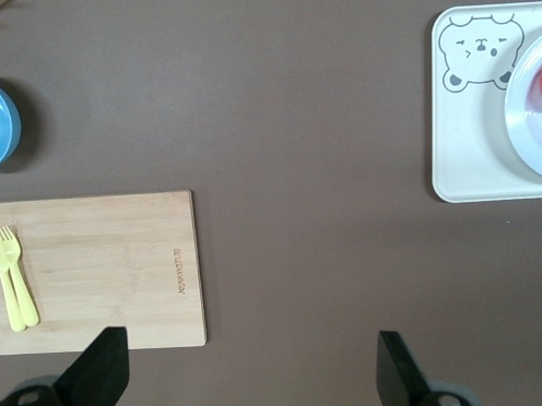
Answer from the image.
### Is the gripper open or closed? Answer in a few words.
It is open.

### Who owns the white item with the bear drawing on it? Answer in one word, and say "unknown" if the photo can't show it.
Unknown

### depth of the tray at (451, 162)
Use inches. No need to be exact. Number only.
23

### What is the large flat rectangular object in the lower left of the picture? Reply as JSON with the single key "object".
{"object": "wooden board"}

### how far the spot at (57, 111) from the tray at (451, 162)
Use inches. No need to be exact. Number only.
22

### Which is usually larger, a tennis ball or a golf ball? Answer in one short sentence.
A tennis ball is larger than a golf ball.

